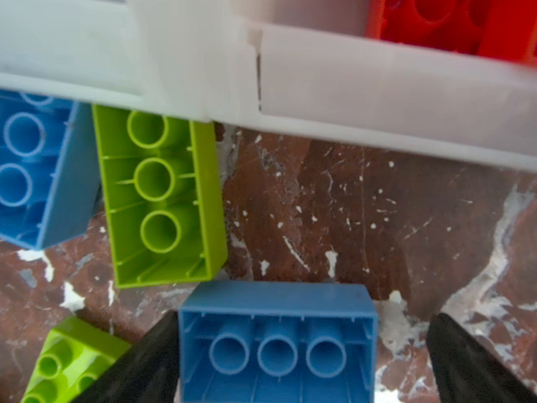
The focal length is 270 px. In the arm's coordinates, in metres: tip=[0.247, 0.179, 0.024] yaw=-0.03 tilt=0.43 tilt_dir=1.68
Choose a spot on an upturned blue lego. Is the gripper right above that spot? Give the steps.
Upturned blue lego: at (276, 344)
Spot straight below the gripper: (300, 325)
Offset right in the image ~ -0.008 m
Offset up in the image ~ -0.007 m
Image right, in the arm's axes = (cos(yaw), sin(yaw)) = (cos(-0.03), sin(-0.03)) = (1.000, -0.030)
Image up, in the arm's axes = (-sin(yaw), cos(yaw)) = (0.030, 1.000)
Move = offset right * image right + offset up * image up = -0.008 * (1.000, -0.030) + (-0.007) * (0.030, 1.000) = (-0.008, -0.007) m
Target = tip + move = (0.247, 0.179) + (-0.008, -0.007) = (0.239, 0.172) m
Length of the move = sqrt((-0.008)**2 + (-0.007)**2) = 0.011 m
Lined up (within 0.02 m)? 0.011 < 0.02, so yes
